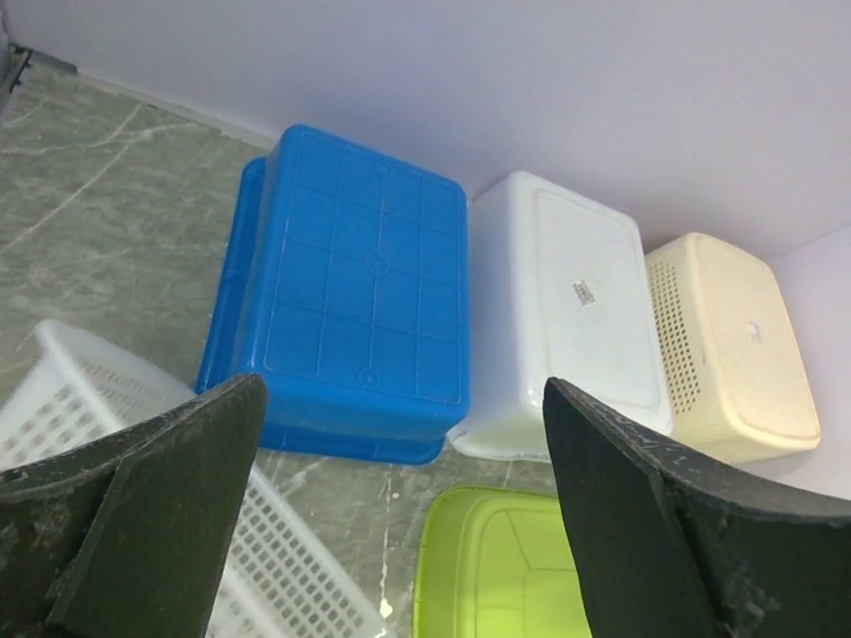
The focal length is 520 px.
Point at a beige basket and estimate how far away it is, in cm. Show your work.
Location: (734, 366)
Edge pixels: (714, 238), (751, 461)
Apparent size = √((751 - 714)² + (461 - 238)²) = 226 px
Actual size ≈ 35.7 cm
Distance from the camera = focal length × actual size / apparent size = 520 × 35.7 / 226 = 82.1 cm
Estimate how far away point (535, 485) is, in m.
0.739
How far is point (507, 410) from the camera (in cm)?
63.1
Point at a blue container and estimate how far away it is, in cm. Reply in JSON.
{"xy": [341, 302], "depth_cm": 55.5}
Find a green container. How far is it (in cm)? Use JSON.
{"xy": [497, 577], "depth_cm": 57.3}
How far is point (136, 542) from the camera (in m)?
0.076
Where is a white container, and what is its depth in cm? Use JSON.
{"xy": [560, 295], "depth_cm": 69.5}
